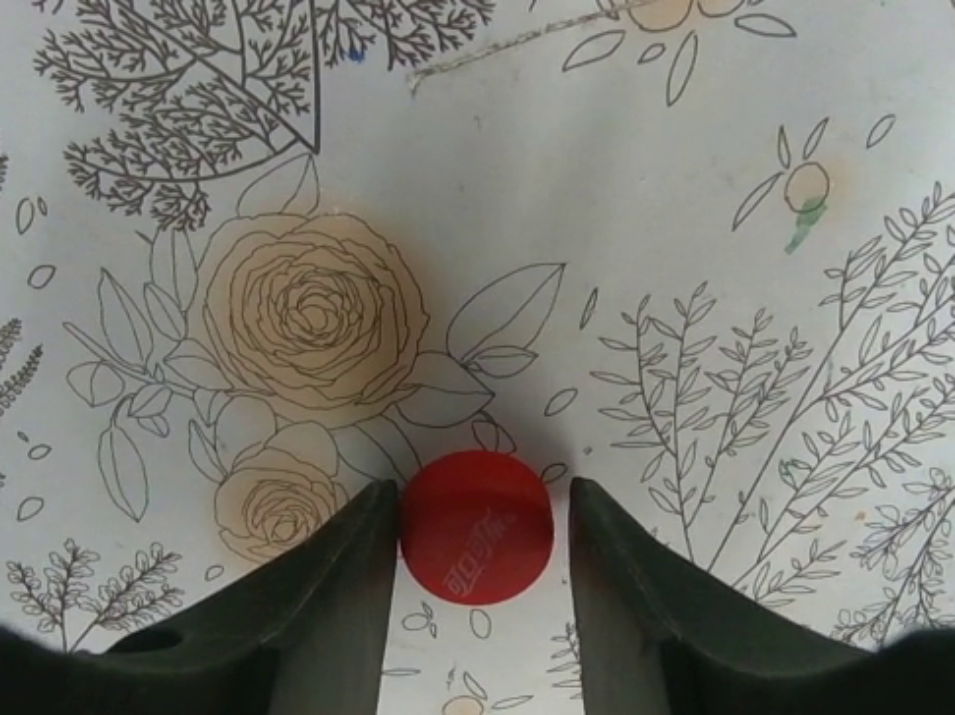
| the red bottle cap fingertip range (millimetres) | 7 |
